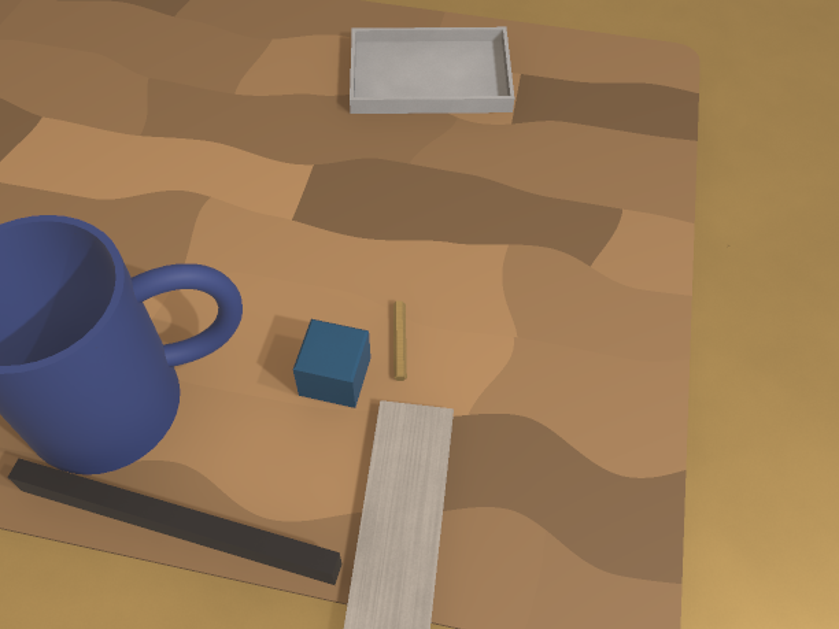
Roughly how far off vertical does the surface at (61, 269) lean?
0°.

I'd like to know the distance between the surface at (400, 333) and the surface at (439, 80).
17.2 centimeters.

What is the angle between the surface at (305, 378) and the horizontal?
89°.

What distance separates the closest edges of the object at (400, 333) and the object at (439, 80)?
12.8 centimeters.

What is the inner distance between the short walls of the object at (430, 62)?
8.5 centimeters.

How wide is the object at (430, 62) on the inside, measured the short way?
5.5 centimeters.

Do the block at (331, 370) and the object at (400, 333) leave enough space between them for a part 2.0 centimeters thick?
No.

